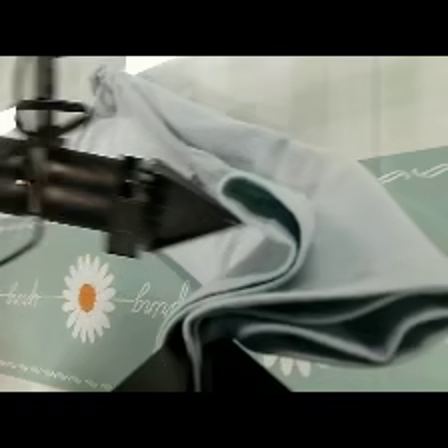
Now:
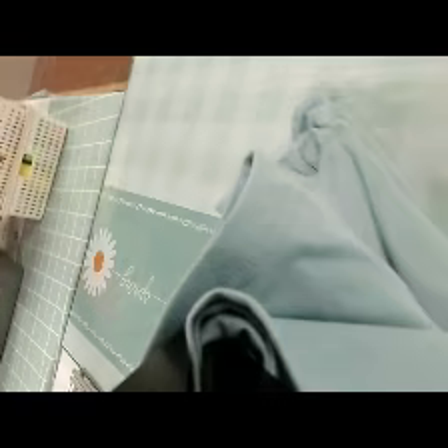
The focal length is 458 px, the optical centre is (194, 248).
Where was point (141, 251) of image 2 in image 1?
[21, 261]
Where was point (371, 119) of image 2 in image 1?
[178, 81]
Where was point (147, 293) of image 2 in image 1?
[35, 294]
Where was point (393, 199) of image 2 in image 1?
[207, 127]
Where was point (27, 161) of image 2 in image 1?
out of view
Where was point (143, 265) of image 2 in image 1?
[26, 272]
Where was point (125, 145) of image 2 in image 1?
out of view
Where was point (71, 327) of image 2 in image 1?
out of view
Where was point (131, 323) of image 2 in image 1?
[26, 329]
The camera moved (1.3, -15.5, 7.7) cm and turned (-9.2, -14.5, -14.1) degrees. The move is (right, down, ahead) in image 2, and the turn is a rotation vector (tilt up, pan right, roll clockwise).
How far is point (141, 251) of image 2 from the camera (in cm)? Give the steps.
In image 1: (21, 261)
Lens distortion: small
Without the rotation = (21, 261) rotated by (9.2, 14.5, 14.1) degrees = (153, 162)
Shift in y = 162 - 251 = -89 px
Pixels from centre = 162 - 248 = -86 px
Depth = (focal length * move down - pixels from centre * move ahead) / shift = (458 * (-15.5) - (-86) * 7.7) / (-89) = (-7099 - (-662.2)) / (-89) = -6436.8 / (-89) = 72.3 cm
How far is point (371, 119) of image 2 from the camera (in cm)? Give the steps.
In image 1: (178, 81)
Lens distortion: small
Without the rotation = (178, 81) rotated by (9.2, 14.5, 14.1) degrees = (354, 0)
Shift in y = 0 - 119 = -119 px
Pixels from centre = 0 - 248 = -248 px
Depth = (focal length * move down - pixels from centre * move ahead) / shift = (458 * (-15.5) - (-248) * 7.7) / (-119) = (-7099 - (-1909.6)) / (-119) = -5189.4 / (-119) = 43.6 cm
